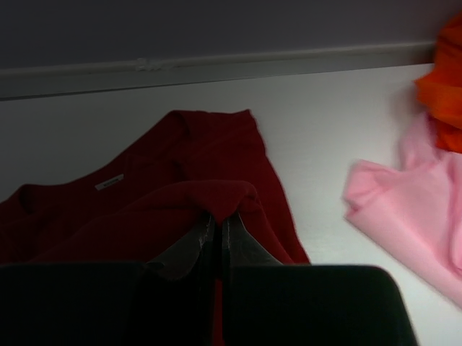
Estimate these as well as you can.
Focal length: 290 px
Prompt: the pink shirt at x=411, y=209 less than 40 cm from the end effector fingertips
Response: yep

